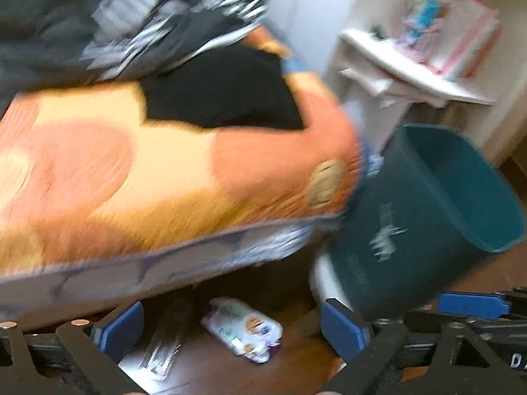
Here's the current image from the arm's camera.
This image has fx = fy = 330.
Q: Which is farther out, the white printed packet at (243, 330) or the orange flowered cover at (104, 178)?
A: The white printed packet.
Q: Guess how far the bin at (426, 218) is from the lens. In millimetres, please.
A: 361 millimetres.
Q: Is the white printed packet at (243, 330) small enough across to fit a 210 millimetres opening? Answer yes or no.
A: Yes.
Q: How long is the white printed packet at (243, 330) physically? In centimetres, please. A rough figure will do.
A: 16 centimetres.
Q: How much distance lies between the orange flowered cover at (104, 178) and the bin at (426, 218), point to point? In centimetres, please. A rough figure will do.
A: 38 centimetres.
